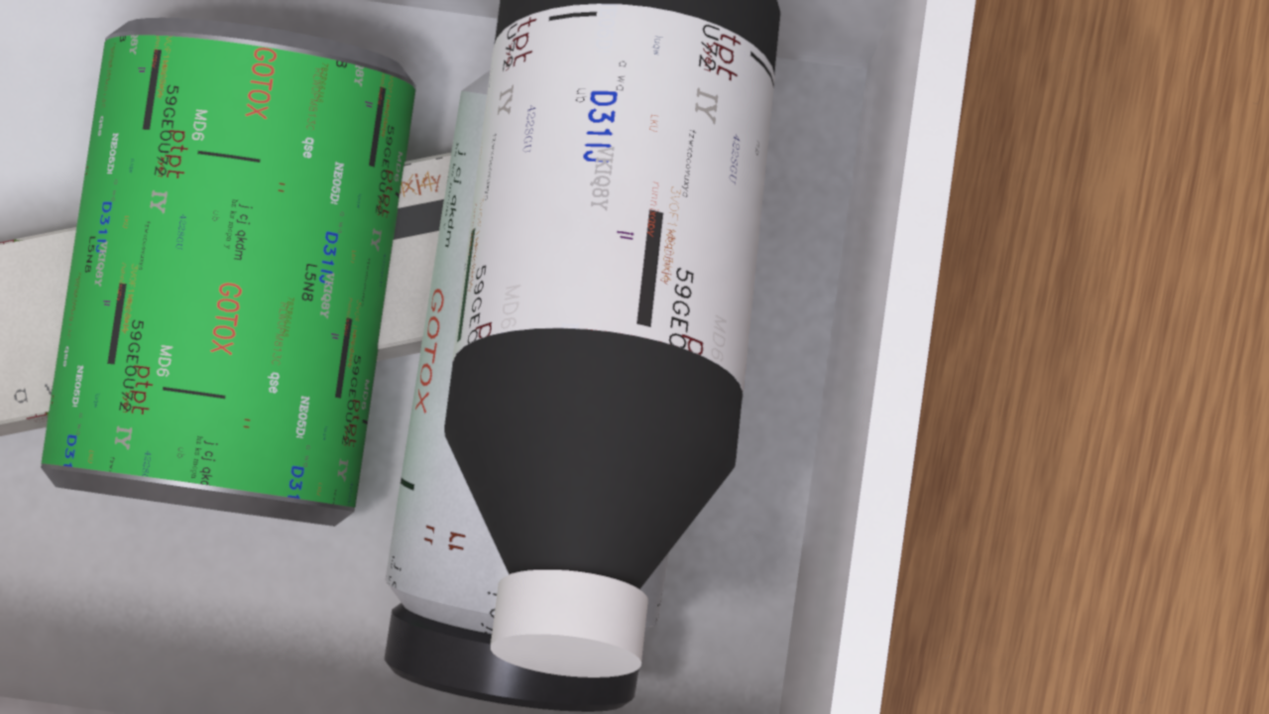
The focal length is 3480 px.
Quick check: how far is the can @ x=229, y=270 from the spot at pixel x=1095, y=3 (millimetres)? Digits only. 232
For this image, determine the depth of the can @ x=229, y=270. I need it in millimetres. Digits only. 786
Tell me how far it is between the bottle @ x=607, y=304 and the spot at pixel x=958, y=173. I need it in millimetres. Digits only. 205
What's the depth of the bottle @ x=607, y=304 in this frame (millimetres)? Digits only. 682
Please identify which of the spot at pixel x=521, y=82 and the spot at pixel x=1197, y=377 is nearest the camera. spot at pixel x=521, y=82
I'm wondering how far the spot at pixel x=521, y=82 is from the spot at pixel x=476, y=644. I need it in millimetres. Digits only. 135
